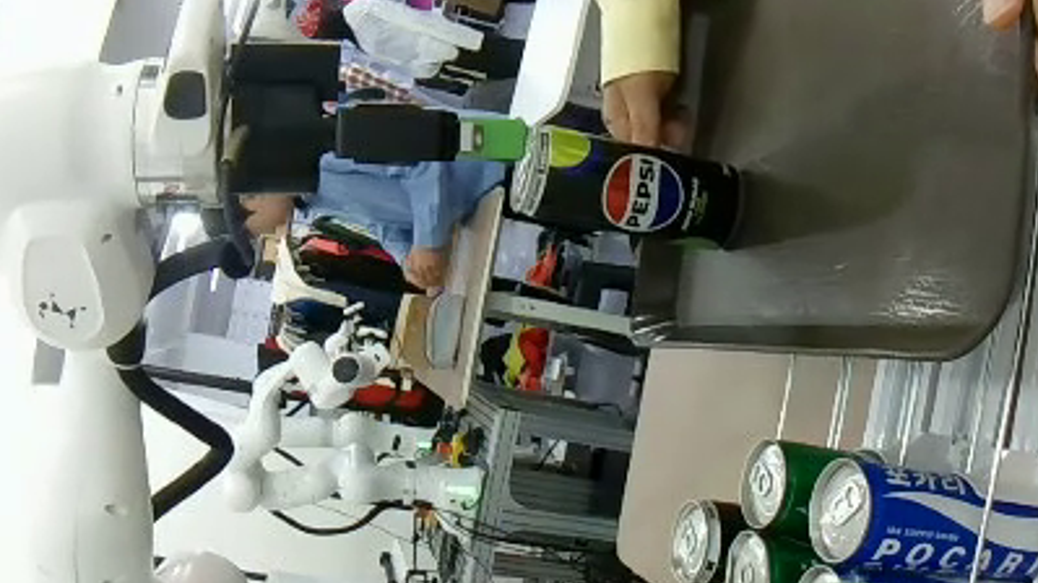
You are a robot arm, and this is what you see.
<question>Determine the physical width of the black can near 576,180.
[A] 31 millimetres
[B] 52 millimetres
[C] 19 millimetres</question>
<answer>[B] 52 millimetres</answer>
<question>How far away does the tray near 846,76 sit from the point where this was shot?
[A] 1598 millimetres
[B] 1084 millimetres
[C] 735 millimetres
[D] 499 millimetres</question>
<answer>[D] 499 millimetres</answer>
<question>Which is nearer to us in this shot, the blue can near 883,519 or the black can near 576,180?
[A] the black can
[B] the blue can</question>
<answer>[B] the blue can</answer>
